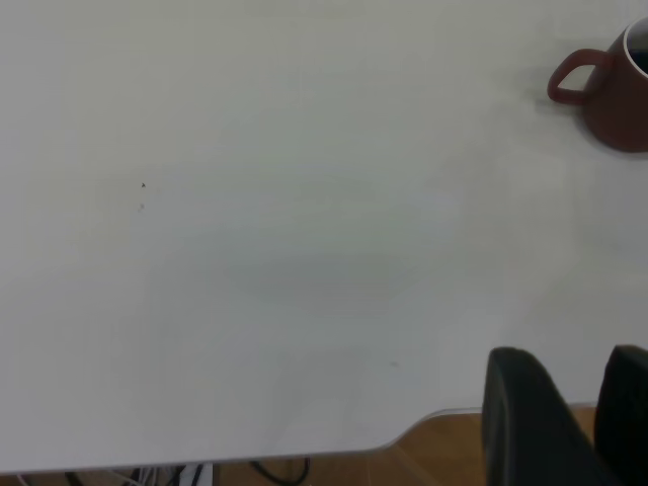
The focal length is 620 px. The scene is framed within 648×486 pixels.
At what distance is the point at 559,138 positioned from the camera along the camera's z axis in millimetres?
565

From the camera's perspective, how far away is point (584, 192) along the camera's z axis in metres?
0.541

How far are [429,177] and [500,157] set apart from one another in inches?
2.66

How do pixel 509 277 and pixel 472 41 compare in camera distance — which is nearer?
pixel 509 277

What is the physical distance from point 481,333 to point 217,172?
266 millimetres

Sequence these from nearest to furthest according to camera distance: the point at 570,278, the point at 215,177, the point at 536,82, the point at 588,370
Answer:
the point at 588,370, the point at 570,278, the point at 215,177, the point at 536,82

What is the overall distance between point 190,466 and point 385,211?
0.258 m

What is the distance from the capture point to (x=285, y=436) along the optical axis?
45.7cm

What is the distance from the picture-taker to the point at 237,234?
52.7cm

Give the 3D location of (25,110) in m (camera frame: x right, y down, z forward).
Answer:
(-0.284, -0.130, 0.583)

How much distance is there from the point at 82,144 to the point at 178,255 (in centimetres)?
14.8

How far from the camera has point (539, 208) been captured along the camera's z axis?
53.5 centimetres

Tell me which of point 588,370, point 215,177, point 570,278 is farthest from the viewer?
point 215,177

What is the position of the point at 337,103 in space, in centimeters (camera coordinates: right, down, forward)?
(0.6, -13.8, 58.4)

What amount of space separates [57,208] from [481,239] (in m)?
0.364

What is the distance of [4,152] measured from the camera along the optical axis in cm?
56.4

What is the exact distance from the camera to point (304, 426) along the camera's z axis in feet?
1.509

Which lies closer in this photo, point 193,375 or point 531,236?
point 193,375

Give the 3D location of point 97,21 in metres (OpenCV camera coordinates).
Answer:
(-0.234, -0.230, 0.629)

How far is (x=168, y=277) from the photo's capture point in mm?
511

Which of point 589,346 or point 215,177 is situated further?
point 215,177

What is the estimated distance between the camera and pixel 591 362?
478mm

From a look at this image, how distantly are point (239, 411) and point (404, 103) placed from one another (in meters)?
0.316
